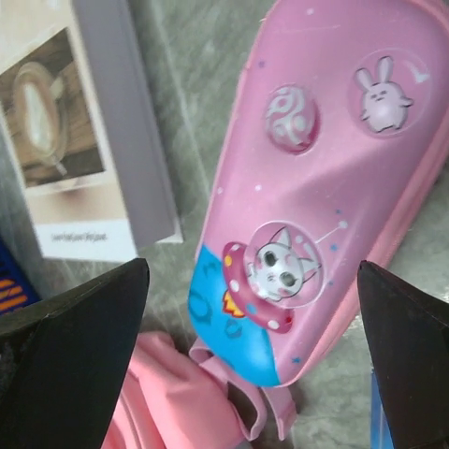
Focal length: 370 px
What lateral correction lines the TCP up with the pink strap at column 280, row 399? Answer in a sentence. With respect to the gripper tips, the lateral displacement of the pink strap at column 280, row 399 is 16 millimeters right.
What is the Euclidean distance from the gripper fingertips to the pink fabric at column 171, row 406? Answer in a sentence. The pink fabric at column 171, row 406 lies roughly 181 millimeters from the fingertips.
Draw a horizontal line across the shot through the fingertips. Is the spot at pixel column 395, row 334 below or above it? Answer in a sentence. The spot at pixel column 395, row 334 appears below the fingertips in the shot.
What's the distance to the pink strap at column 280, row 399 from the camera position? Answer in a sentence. As far as I can tell, the pink strap at column 280, row 399 is 260 millimeters from the camera.
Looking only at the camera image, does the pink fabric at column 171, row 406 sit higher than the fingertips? No.
